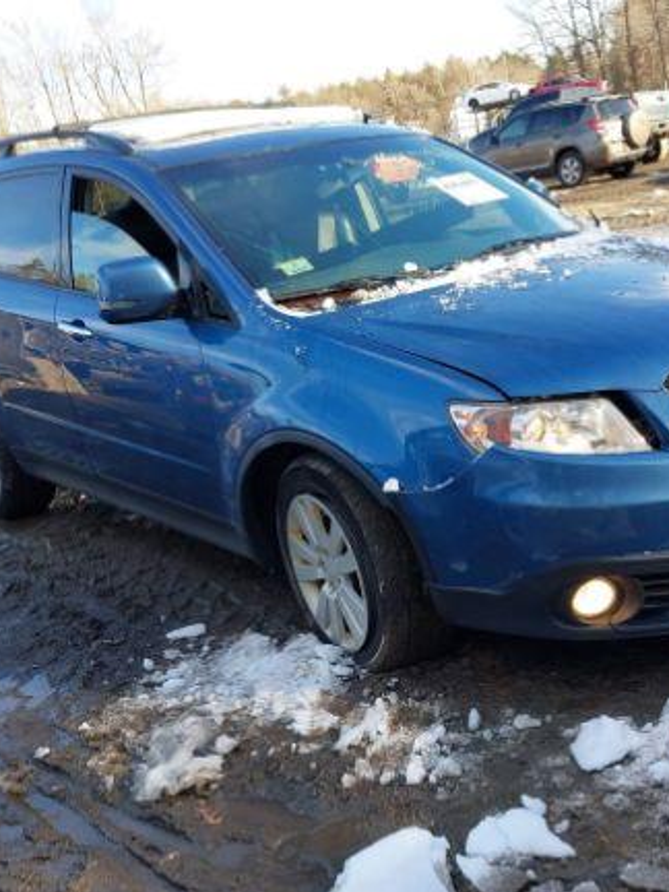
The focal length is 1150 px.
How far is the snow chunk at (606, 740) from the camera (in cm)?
316.8
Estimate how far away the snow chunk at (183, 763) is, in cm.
345.7
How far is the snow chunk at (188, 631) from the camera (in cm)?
441.2
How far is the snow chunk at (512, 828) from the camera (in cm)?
287.5
